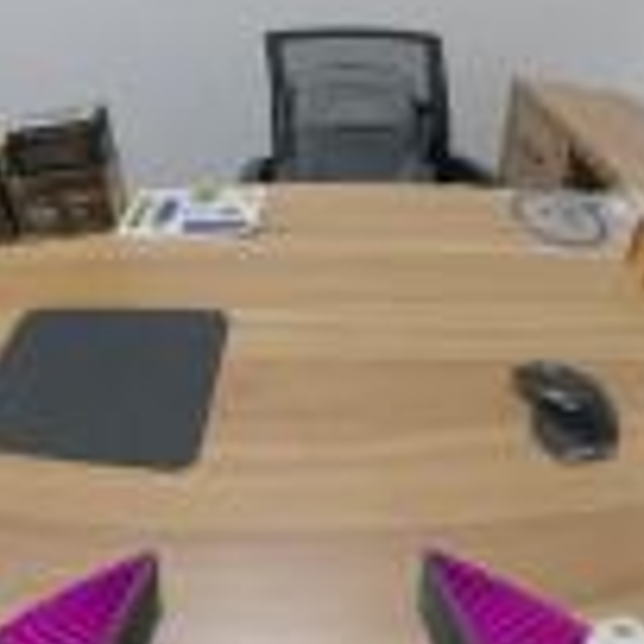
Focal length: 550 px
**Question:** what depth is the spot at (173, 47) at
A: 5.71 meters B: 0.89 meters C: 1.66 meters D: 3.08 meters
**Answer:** C

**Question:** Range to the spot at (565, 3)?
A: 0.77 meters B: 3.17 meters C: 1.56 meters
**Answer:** C

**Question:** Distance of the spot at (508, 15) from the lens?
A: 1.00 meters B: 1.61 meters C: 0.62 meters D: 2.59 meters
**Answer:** B

